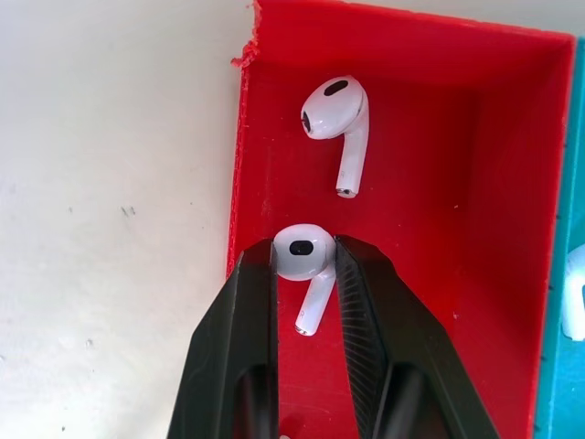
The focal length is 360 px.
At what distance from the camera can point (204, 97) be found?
0.130m

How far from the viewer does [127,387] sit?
0.141 metres

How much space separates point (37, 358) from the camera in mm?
139

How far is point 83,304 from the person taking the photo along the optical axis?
0.138 metres

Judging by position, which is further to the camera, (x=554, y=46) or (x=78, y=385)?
(x=78, y=385)

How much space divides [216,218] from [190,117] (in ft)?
0.125

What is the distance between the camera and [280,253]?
0.101m

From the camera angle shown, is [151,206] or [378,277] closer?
[378,277]

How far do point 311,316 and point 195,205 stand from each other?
59 mm

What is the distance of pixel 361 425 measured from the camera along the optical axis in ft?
0.235

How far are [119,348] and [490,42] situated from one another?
0.526 ft

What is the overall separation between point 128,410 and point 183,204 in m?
0.085

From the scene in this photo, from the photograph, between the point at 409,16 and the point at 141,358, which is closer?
the point at 409,16

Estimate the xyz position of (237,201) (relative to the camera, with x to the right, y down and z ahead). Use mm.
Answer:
(-18, -7, 132)

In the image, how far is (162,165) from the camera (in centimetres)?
13.4

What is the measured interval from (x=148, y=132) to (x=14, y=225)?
0.205 ft

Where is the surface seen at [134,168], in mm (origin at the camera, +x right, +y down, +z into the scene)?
(-57, -19, 134)

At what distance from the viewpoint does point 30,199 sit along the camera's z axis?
5.29 inches

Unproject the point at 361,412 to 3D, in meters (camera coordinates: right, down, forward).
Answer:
(0.015, 0.038, 0.071)

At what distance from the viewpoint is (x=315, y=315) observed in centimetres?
12.1
